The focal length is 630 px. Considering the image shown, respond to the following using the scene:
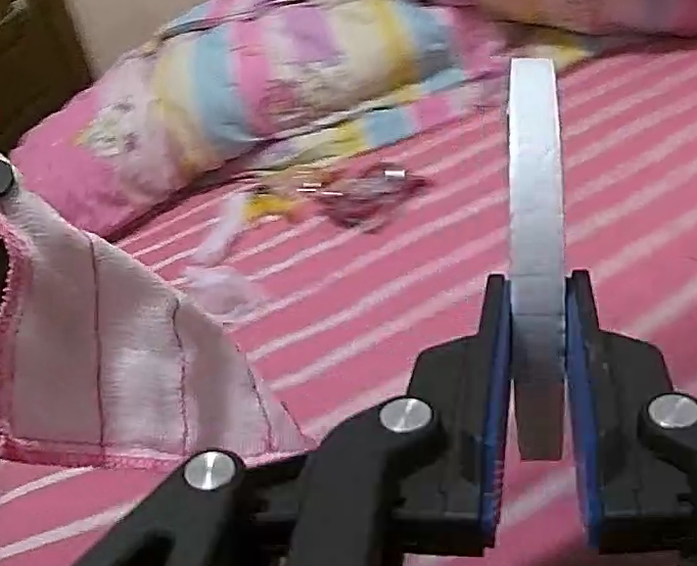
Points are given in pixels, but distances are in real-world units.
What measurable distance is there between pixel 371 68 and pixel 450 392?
2.745 ft

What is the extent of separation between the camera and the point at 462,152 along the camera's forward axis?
0.758 metres

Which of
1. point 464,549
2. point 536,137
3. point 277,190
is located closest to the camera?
point 464,549

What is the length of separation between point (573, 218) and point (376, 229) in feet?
0.731

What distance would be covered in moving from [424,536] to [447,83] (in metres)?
0.863

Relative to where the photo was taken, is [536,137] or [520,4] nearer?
[536,137]

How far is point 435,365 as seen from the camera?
0.098m

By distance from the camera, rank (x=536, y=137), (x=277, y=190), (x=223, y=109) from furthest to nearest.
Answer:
(x=223, y=109), (x=277, y=190), (x=536, y=137)

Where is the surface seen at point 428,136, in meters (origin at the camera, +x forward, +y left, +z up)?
(0.833, -0.107, 0.198)

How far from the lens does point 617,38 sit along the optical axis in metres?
0.820

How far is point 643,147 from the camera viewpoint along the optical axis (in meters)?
0.603

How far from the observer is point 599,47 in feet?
2.726

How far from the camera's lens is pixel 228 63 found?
91.5 cm

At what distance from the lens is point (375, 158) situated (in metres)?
0.841

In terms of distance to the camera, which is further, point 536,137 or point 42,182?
point 42,182

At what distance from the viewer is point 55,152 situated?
95.5 cm

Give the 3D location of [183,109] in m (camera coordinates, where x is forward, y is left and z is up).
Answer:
(0.917, 0.260, 0.245)

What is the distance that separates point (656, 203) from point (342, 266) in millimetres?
320

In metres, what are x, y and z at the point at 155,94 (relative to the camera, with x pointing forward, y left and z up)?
(0.943, 0.318, 0.276)

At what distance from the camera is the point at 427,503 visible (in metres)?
0.074

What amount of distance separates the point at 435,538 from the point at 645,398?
3.5cm

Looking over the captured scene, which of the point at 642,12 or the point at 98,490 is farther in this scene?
the point at 642,12

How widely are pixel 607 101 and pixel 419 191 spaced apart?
267mm
